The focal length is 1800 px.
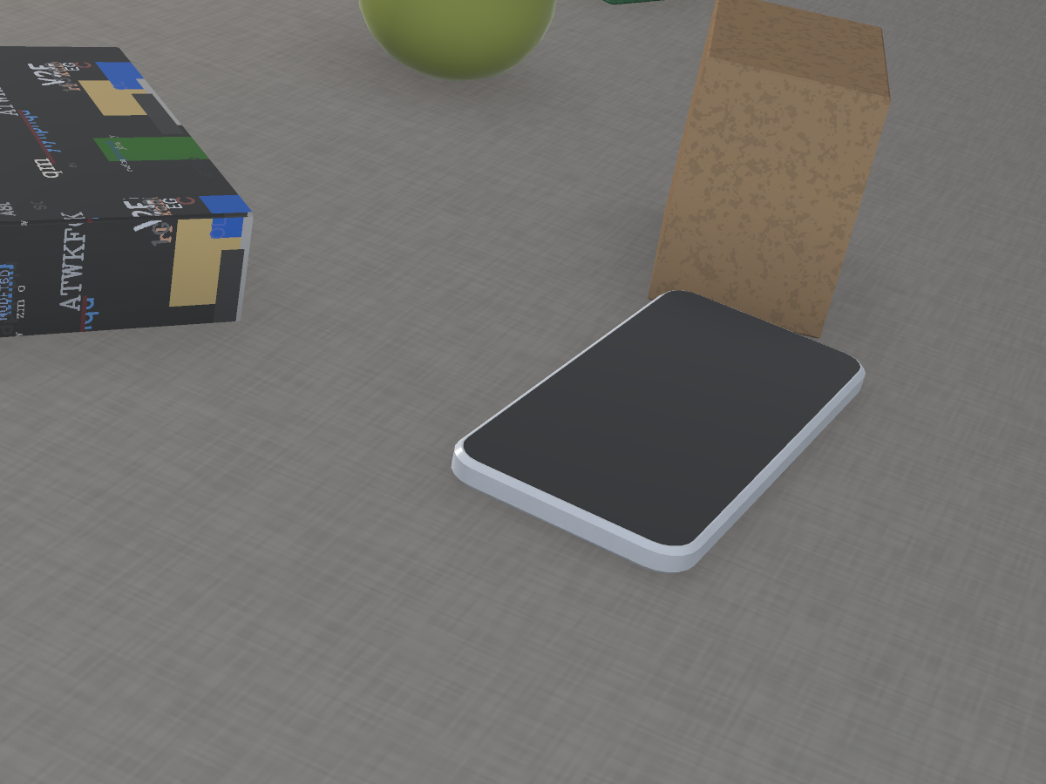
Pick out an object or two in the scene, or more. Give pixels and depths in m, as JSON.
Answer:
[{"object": "box", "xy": [773, 162], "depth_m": 0.557}]

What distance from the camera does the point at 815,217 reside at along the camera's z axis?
0.56 meters

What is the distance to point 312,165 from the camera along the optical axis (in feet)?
2.07

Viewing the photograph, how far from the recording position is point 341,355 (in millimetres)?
514

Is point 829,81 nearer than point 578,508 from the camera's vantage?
No

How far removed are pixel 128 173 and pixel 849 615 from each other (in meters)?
0.24

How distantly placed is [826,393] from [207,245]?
0.18 metres

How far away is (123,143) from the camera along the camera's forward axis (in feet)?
1.74

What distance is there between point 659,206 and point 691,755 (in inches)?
12.07

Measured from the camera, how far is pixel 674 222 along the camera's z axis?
571 millimetres

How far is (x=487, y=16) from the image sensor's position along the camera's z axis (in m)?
0.69

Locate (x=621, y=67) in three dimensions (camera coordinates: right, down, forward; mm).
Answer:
(43, -142, 790)

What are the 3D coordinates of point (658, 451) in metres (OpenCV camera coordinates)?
(0.036, 0.016, 0.483)

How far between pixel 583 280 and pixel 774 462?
0.405ft

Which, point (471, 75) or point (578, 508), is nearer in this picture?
point (578, 508)

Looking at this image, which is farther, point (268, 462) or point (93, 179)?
point (93, 179)

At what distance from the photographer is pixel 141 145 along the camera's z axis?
1.745 ft

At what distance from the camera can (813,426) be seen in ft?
1.69
